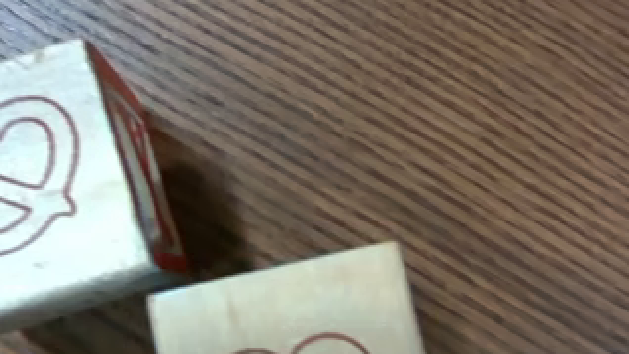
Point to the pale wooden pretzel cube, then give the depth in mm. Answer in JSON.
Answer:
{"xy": [6, 218], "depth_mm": 71}

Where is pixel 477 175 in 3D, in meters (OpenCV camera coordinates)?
(0.026, 0.000, 0.106)

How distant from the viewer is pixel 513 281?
0.10m

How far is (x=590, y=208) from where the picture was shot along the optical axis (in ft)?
0.35

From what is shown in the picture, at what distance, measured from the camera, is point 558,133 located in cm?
10.7

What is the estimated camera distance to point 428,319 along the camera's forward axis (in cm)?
10.2

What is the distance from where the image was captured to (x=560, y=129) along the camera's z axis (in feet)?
0.35

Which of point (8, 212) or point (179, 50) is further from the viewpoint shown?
point (179, 50)

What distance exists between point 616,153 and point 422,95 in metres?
0.03

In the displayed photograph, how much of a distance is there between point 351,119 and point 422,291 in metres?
0.03

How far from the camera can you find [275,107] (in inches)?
4.18

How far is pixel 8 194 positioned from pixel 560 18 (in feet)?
0.29

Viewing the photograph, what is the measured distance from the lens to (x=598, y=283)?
10.4 cm

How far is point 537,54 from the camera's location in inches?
4.30

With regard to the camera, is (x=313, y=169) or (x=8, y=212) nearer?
(x=8, y=212)

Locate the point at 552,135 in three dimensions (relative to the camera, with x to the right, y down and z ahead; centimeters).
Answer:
(3.9, -0.7, 10.7)

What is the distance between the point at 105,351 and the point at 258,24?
5.9cm
